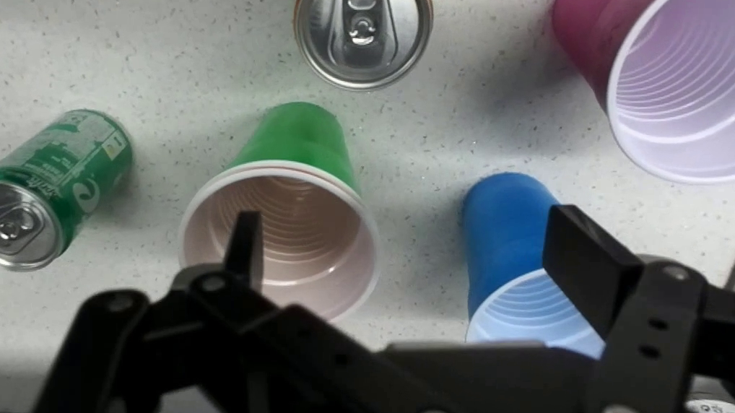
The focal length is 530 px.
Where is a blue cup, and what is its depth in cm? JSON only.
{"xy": [520, 307], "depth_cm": 29.0}
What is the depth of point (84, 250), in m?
0.411
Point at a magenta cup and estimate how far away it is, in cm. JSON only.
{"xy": [645, 73], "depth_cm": 28.8}
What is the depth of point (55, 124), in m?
0.324
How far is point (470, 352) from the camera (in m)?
0.096
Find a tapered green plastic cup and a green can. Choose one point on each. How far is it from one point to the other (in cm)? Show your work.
Tapered green plastic cup: pixel (308, 174), depth ≈ 21.6 cm
Green can: pixel (26, 205), depth ≈ 26.8 cm
Offset in the image plane ≈ 14.3 cm
Depth offset = 26.8 - 21.6 = 5.2 cm
Distance = sqrt(offset in the image plane^2 + depth offset^2) = sqrt(14.3^2 + 5.2^2) = 15.2 cm
